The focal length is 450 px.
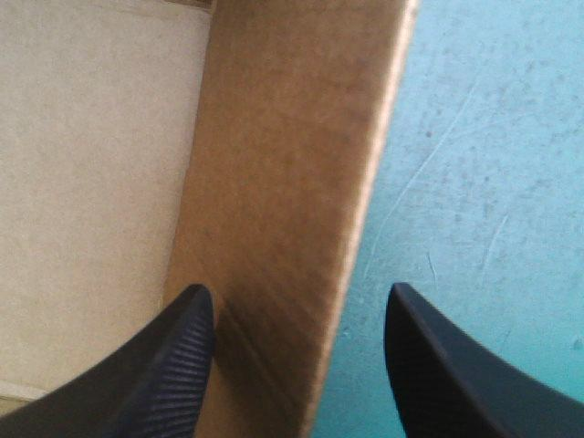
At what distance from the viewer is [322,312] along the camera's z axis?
0.085 m

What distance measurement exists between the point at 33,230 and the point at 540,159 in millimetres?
211

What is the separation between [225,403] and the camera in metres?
0.121

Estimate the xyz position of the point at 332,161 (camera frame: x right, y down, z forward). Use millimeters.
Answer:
(8, -7, 86)

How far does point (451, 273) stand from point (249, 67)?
125 mm

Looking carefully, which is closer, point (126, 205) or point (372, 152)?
point (372, 152)

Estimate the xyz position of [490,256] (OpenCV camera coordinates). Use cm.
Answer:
(8.5, 2.5, 19.4)

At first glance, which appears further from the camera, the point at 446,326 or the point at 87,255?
the point at 87,255

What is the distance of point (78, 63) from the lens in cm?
17.8

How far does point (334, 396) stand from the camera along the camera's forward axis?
0.202 metres

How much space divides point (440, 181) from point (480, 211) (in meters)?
0.022

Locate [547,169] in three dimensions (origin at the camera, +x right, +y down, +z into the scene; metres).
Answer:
(0.107, -0.012, 0.189)

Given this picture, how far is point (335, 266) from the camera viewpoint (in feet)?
0.272

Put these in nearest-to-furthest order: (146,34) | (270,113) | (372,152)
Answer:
(372,152) < (270,113) < (146,34)

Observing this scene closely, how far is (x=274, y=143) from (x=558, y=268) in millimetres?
154

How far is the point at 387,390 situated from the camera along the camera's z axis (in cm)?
20.2

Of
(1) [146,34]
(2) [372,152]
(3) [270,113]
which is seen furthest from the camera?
(1) [146,34]

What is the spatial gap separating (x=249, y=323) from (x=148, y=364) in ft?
0.114

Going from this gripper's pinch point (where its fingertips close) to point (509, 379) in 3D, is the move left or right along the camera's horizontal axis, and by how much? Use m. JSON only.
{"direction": "right", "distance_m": 0.035}

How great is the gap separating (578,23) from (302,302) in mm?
170

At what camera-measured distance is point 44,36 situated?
6.91 inches

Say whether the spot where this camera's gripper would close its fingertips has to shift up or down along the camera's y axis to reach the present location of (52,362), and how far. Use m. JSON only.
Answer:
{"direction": "down", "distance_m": 0.038}

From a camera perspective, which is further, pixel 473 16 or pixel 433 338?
pixel 473 16

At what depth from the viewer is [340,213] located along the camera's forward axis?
8.2 centimetres

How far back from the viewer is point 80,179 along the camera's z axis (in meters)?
0.184

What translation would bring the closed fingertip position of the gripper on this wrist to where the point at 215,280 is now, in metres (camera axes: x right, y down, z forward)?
(-0.024, -0.007, 0.015)

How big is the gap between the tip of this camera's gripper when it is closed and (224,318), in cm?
2.0
